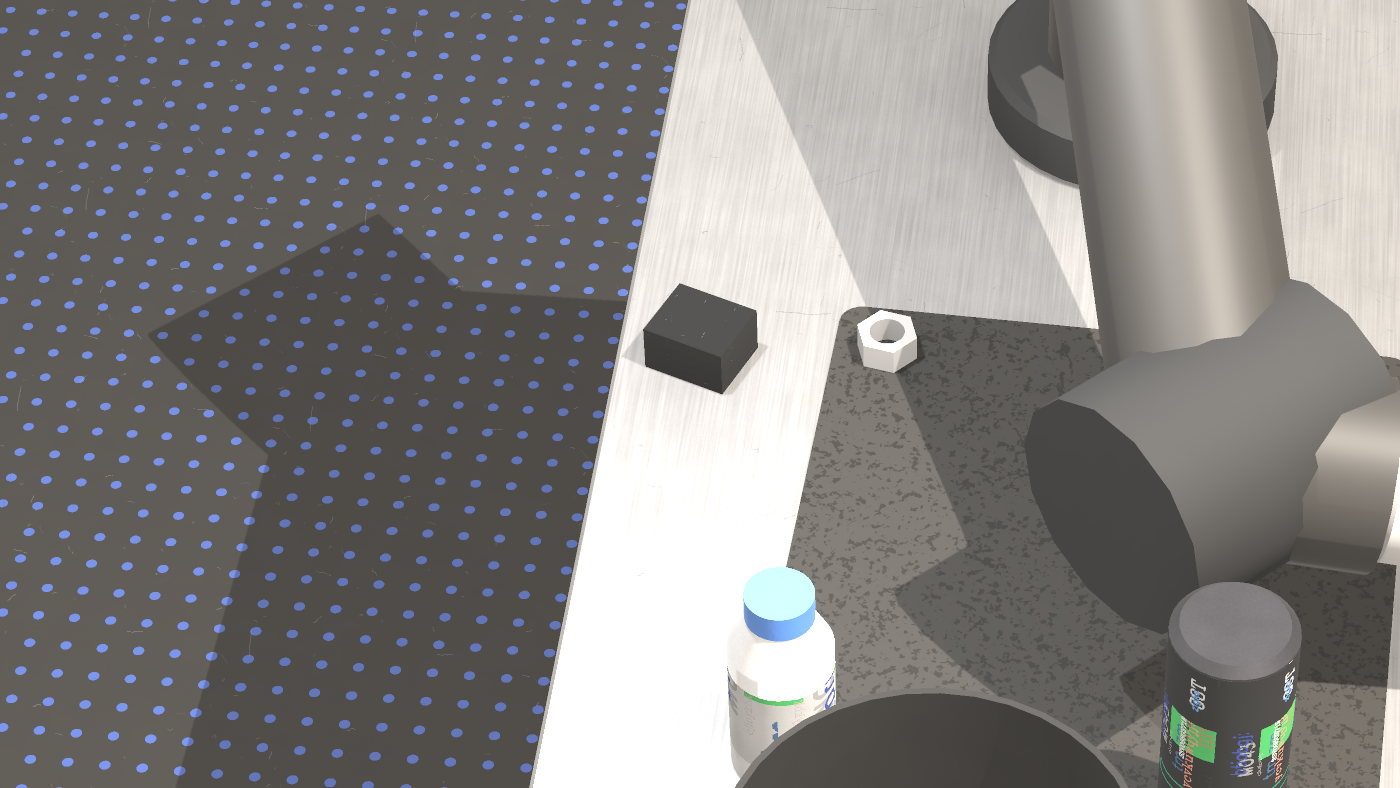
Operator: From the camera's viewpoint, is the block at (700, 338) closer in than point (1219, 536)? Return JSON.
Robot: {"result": false}
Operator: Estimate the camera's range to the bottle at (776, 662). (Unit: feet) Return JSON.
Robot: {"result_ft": 5.7}
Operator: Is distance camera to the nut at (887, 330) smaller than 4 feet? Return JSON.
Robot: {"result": false}
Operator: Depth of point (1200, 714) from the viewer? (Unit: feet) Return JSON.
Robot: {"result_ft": 5.5}
